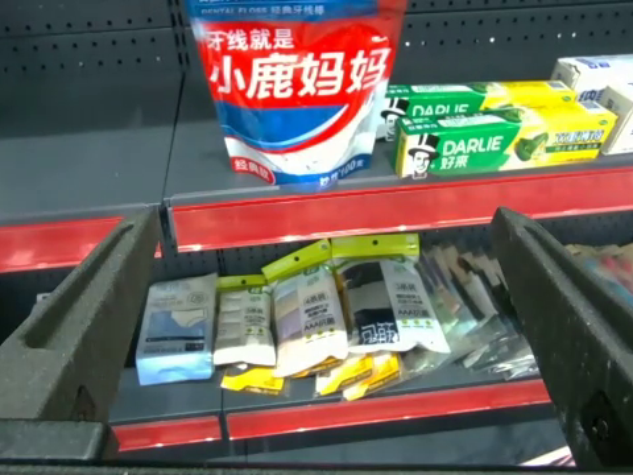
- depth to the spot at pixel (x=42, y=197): 378mm
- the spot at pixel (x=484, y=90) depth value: 416mm
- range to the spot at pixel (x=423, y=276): 844mm
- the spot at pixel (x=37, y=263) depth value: 373mm
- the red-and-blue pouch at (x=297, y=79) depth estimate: 321mm
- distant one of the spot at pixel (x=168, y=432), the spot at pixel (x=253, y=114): The spot at pixel (x=168, y=432)
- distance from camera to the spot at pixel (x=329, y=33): 302mm
